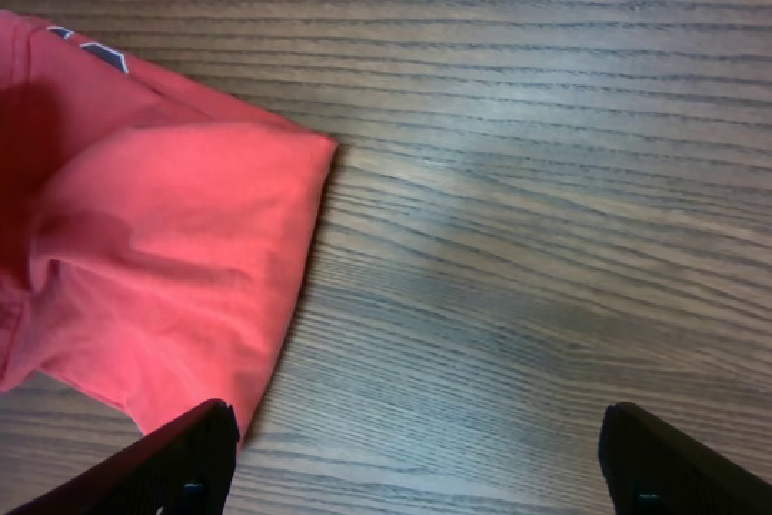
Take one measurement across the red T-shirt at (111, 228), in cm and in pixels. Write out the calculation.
Actual size: about 18.8 cm
Opposite edges: (73, 383), (152, 64)
Size in pixels = sqrt((152 - 73)^2 + (383 - 64)^2) = 329 px
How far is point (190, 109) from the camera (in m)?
0.234
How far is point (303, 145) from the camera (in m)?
0.221
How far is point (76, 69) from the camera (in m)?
0.237
